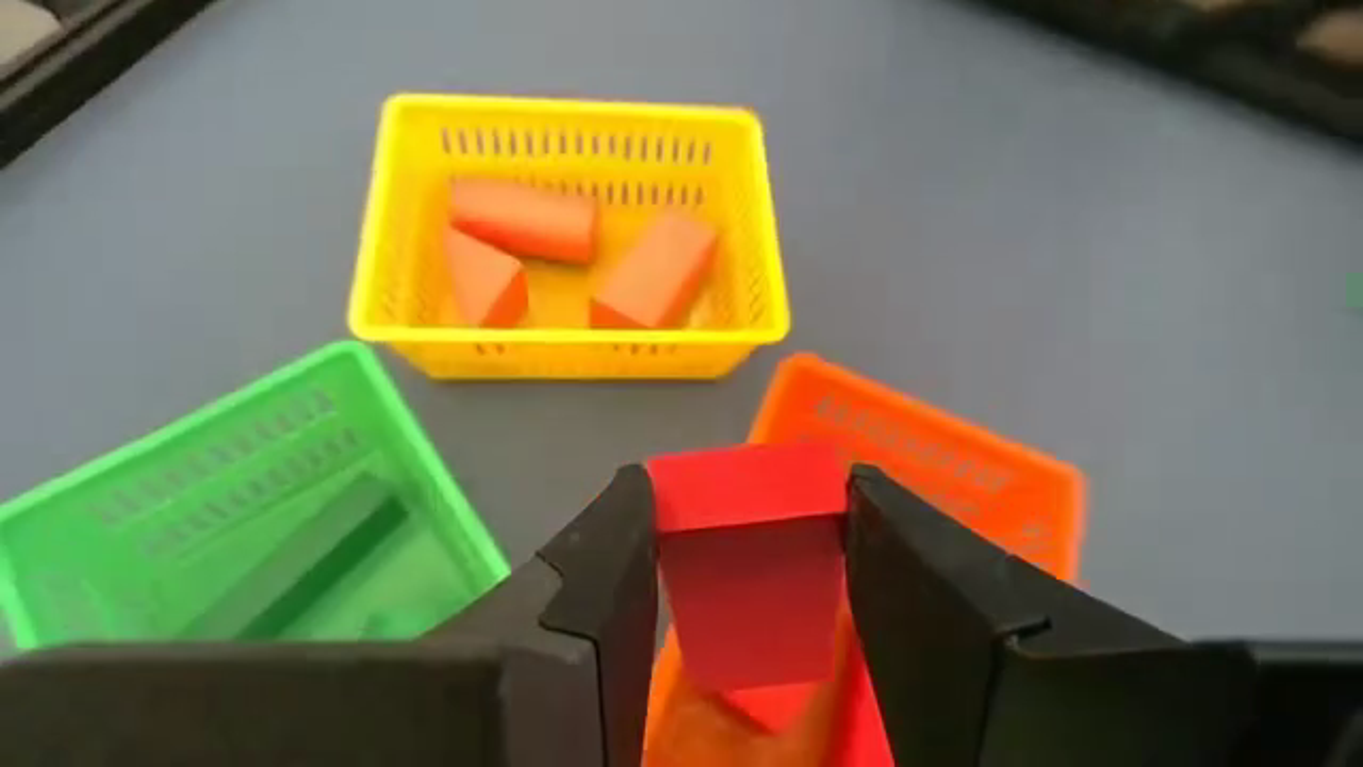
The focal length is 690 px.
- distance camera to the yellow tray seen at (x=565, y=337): 25 centimeters
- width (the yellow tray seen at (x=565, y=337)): 16 centimeters
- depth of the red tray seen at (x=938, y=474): 27 centimeters
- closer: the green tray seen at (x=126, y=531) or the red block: the red block
